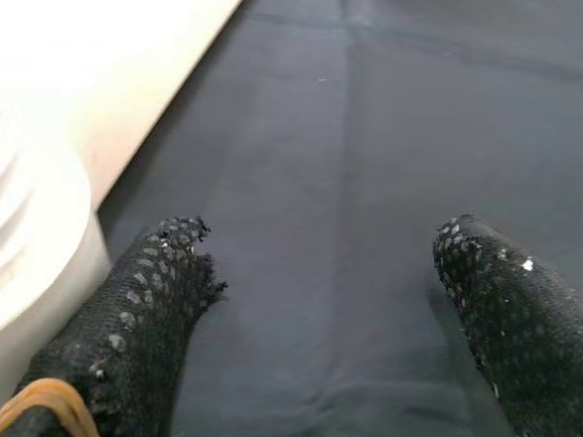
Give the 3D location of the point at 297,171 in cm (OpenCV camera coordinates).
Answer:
(0.2, -1.7, 14.7)

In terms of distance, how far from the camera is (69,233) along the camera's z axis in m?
0.067

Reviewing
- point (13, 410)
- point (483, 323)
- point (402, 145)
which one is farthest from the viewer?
point (402, 145)

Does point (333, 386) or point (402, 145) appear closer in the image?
point (333, 386)

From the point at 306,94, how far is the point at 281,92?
1.1 cm

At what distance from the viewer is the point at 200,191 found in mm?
135

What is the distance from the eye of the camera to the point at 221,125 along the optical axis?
158 millimetres

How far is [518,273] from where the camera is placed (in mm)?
72

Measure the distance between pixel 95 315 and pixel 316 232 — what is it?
0.077 metres

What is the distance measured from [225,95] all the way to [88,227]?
0.370 feet

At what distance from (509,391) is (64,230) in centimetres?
8.2

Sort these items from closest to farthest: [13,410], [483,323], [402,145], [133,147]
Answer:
1. [13,410]
2. [483,323]
3. [133,147]
4. [402,145]

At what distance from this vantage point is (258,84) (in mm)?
178

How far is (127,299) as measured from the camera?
0.065m

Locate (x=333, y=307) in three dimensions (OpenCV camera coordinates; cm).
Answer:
(1.1, 2.4, 11.0)

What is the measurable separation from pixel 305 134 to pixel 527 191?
0.087 metres

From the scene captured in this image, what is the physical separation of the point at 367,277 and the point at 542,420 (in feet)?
0.188

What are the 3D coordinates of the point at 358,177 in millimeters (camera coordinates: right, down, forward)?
(24, -15, 148)

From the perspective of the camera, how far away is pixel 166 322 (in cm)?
7.1

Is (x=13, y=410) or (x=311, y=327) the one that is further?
(x=311, y=327)

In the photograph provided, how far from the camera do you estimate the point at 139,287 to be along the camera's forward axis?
0.221ft

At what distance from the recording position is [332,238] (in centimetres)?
12.7

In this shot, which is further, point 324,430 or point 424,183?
point 424,183
